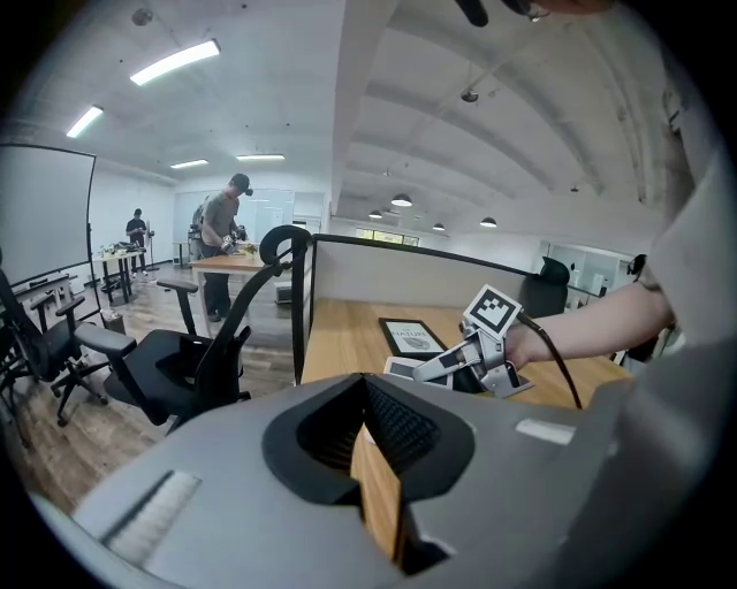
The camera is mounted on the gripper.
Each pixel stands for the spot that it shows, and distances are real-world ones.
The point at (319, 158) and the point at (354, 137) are 4.5 feet apart.
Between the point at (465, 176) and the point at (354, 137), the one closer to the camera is the point at (354, 137).
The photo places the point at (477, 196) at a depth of 17.4 feet.
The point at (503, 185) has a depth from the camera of 13.7 feet.
